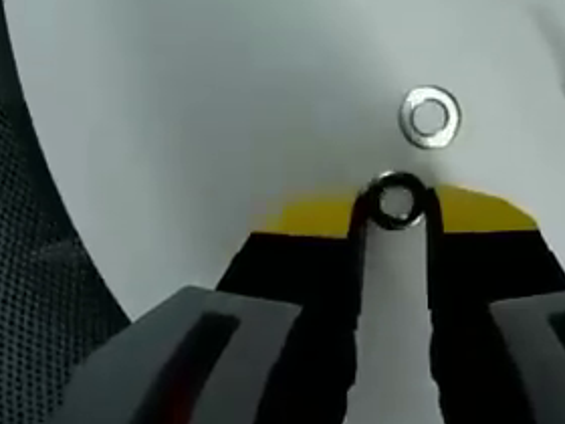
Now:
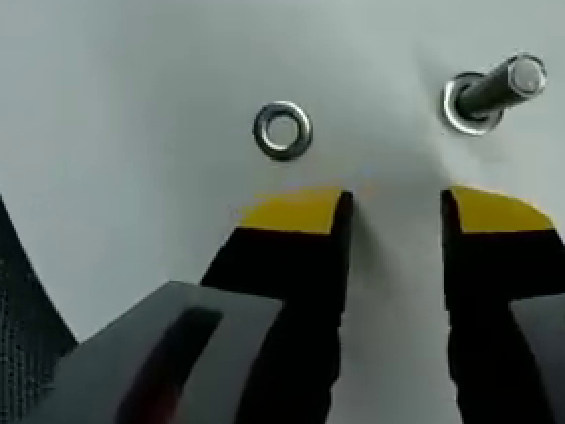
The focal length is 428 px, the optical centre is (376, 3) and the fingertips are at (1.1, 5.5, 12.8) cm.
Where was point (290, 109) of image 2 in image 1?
[438, 94]
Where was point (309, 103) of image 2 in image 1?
[455, 86]
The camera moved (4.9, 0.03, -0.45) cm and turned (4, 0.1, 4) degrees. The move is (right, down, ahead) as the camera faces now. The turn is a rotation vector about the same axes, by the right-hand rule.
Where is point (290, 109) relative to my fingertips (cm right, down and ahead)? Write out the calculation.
Match in image 1: (438, 94)
Lens distortion: small
With the camera's turn undone = (438, 94) rotated by (-4, -0.1, -4) degrees = (446, 121)
Shift in x = 446 - 290 = 156 px
Pixels from centre = 446 - 376 = 70 px
Depth = (focal length * move right - pixels from centre * move ahead) / shift = (428 * 4.9 - 70 * (-0.45)) / 156 = (2097.2 - (-31.5)) / 156 = 2128.7 / 156 = 13.6 cm
Right of the camera ≈ -2.9 cm
Down from the camera ≈ 3.5 cm
From the fingertips = (right, down, depth) - fingertips = (-2.9, 3.5, 13.6) - (1.1, 5.5, 12.8) = (-4.0, -2.0, 0.8) cm
Would closing now pinch that exact spot? no
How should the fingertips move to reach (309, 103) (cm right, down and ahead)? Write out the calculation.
Match in image 1: (455, 86)
Lens distortion: small
With the camera's turn undone = (455, 86) rotated by (-4, -0.1, -4) degrees = (462, 112)
Shift in x = 462 - 309 = 153 px
Pixels from centre = 462 - 376 = 86 px
Depth = (focal length * move right - pixels from centre * move ahead) / shift = (428 * 4.9 - 86 * (-0.45)) / 153 = (2097.2 - (-38.7)) / 153 = 2135.9 / 153 = 14.0 cm
Right of the camera ≈ -2.3 cm
Down from the camera ≈ 3.4 cm
From the fingertips = (right, down, depth) - fingertips = (-2.3, 3.4, 14.0) - (1.1, 5.5, 12.8) = (-3.4, -2.1, 1.2) cm
Would closing now pinch that exact spot? no
